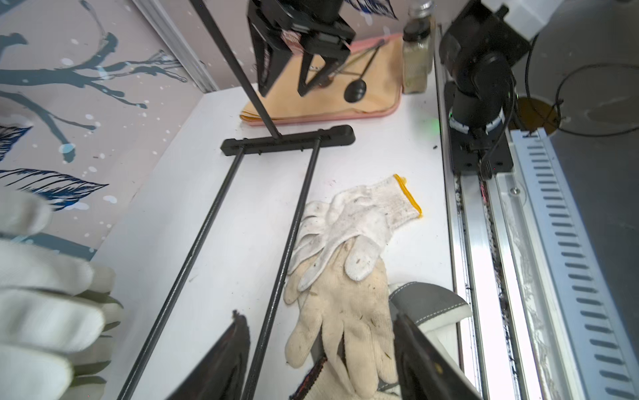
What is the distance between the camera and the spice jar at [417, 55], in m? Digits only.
0.386

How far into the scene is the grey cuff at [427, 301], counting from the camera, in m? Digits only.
0.233

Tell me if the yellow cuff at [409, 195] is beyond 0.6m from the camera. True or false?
false

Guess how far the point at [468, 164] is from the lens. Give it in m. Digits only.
0.321

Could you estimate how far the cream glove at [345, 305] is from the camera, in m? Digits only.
0.255

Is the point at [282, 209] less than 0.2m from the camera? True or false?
false

